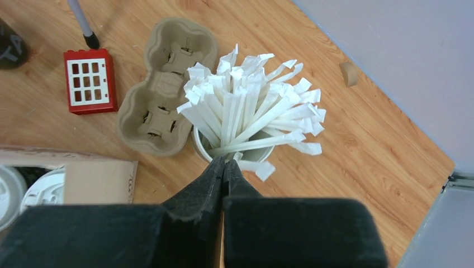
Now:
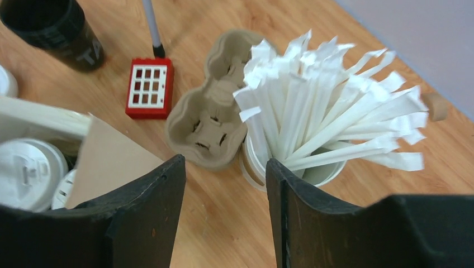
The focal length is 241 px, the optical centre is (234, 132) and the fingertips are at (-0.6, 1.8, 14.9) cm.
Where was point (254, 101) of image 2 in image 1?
[197, 112]
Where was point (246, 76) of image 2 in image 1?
[187, 93]
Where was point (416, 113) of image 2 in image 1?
[314, 116]
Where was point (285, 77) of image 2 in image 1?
[219, 90]
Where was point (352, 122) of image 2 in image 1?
[275, 116]
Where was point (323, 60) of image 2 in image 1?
[249, 76]
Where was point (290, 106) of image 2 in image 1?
[226, 111]
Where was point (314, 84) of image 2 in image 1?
[244, 94]
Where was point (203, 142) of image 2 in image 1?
[155, 131]
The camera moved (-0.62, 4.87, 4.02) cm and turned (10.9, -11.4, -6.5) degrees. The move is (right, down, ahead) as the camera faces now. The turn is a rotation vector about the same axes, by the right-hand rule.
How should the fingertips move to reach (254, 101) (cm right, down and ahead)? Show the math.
In image 1: (197, 112)
Lens distortion: small
Corrected for the turn = (197, 112) rotated by (-10.9, 11.4, 6.5) degrees = (245, 157)
Parallax in y = 157 - 101 = 56 px
Pixels from centre = 157 - 132 = 25 px
Depth = (focal length · move down - pixels from centre · move ahead) / parallax = (241 · 4.87 - 25 · 4.02) / 56 = (1173.67 - 100.5) / 56 = 1073.17 / 56 = 19.2 cm
Right of the camera = (x - centre x) · depth / focal length = (254 - 234) · 19.2 / 241 = 1.6 cm
Down from the camera = (y - centre y) · depth / focal length = (101 - 132) · 19.2 / 241 = -2.5 cm
Offset = (right, down, depth) - fingertips = (1.6, -2.5, 19.2) - (-0.6, 1.8, 14.9) = (2.2, -4.3, 4.3) cm
Would closing now pinch that exact spot? no
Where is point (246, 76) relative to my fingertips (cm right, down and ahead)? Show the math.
In image 1: (187, 93)
Lens distortion: small
Corrected for the turn = (187, 93) rotated by (-10.9, 11.4, 6.5) degrees = (238, 137)
Parallax in y = 137 - 76 = 61 px
Pixels from centre = 137 - 132 = 5 px
Depth = (focal length · move down - pixels from centre · move ahead) / parallax = (241 · 4.87 - 5 · 4.02) / 61 = (1173.67 - 20.1) / 61 = 1153.57 / 61 = 18.9 cm
Right of the camera = (x - centre x) · depth / focal length = (246 - 234) · 18.9 / 241 = 0.9 cm
Down from the camera = (y - centre y) · depth / focal length = (76 - 132) · 18.9 / 241 = -4.4 cm
Offset = (right, down, depth) - fingertips = (0.9, -4.4, 18.9) - (-0.6, 1.8, 14.9) = (1.5, -6.2, 4.0) cm
Would closing now pinch that exact spot? no
